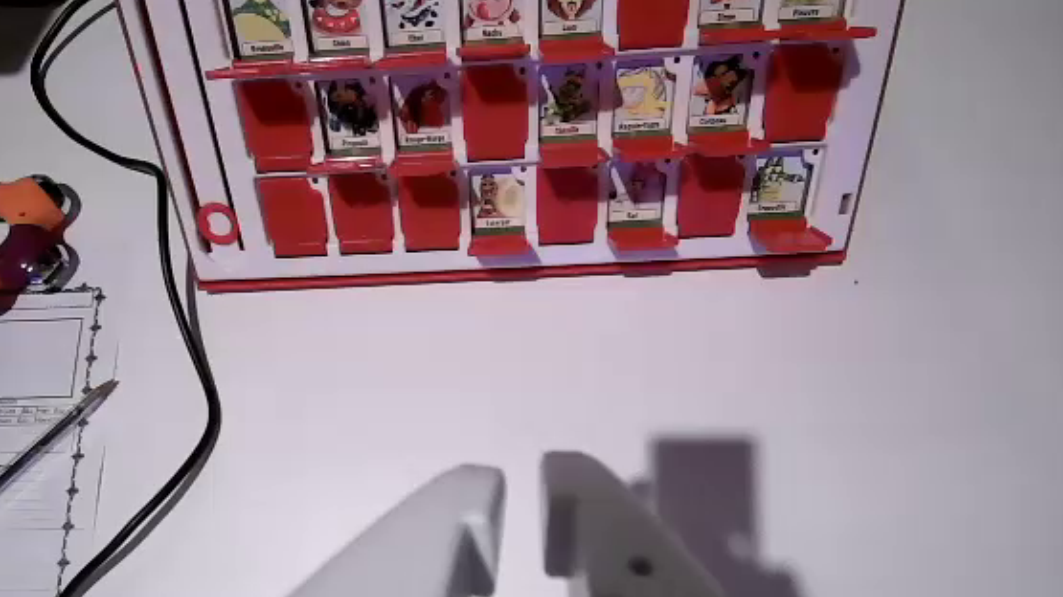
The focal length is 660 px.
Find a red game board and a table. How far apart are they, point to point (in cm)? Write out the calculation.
Red game board: pixel (518, 125), depth ≈ 28.1 cm
Table: pixel (805, 404), depth ≈ 29.8 cm
Gap across the image ≈ 17.6 cm
Depth gap = 29.8 - 28.1 = 1.7 cm
Straight-line distance = √(gap across the image² + depth gap²) = √(17.6² + 1.7²) = 17.7 cm
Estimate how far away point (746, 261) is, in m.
0.309
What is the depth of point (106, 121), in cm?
35.6
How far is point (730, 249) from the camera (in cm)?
30.4
